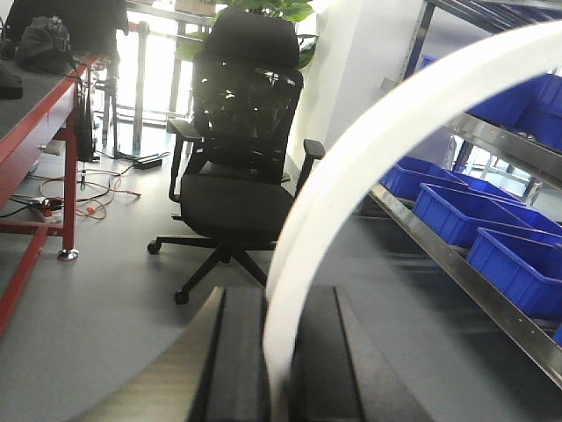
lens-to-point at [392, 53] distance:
2.41 m
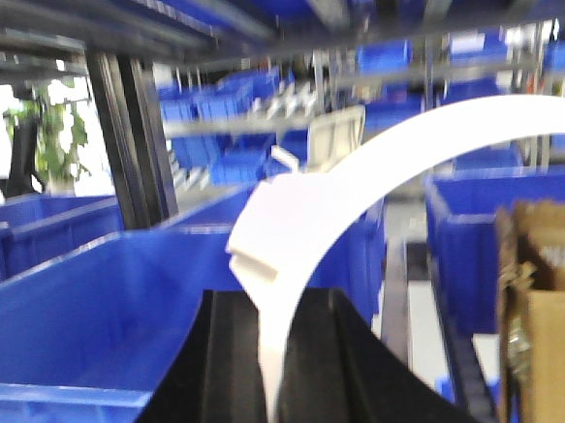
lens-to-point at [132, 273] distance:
0.73 m
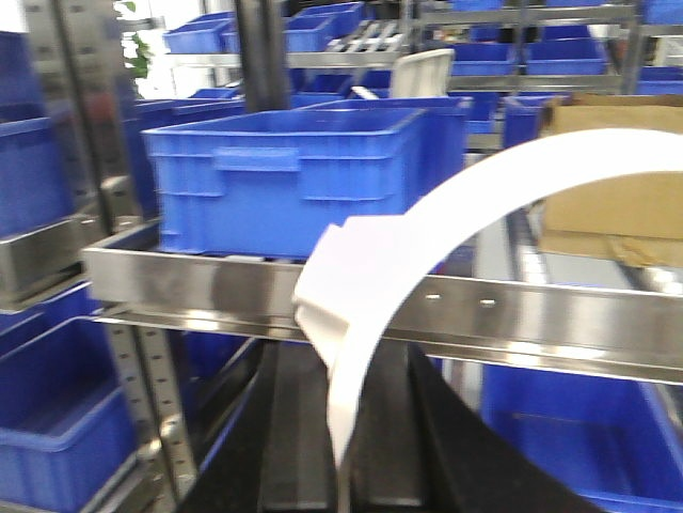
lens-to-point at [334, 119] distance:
0.97 m
